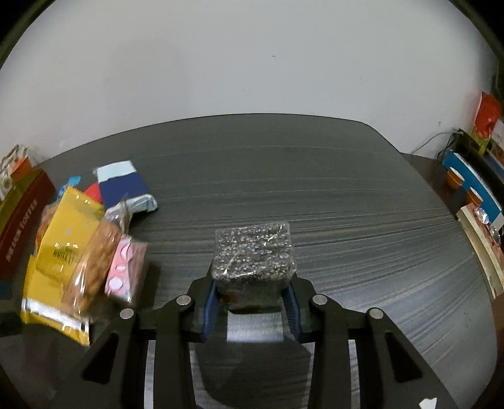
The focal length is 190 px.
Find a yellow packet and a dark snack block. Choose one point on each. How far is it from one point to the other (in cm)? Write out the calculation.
Yellow packet: pixel (84, 222), depth ≈ 12.3 cm
Dark snack block: pixel (254, 264), depth ≈ 7.2 cm
Difference in the image plane ≈ 14.5 cm
Depth difference = 12.3 - 7.2 = 5.1 cm
Straight-line distance = sqrt(difference in the image plane^2 + depth difference^2) = sqrt(14.5^2 + 5.1^2) = 15.4 cm
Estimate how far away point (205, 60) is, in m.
0.272
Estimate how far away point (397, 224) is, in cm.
16.5
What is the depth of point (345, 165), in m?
0.234
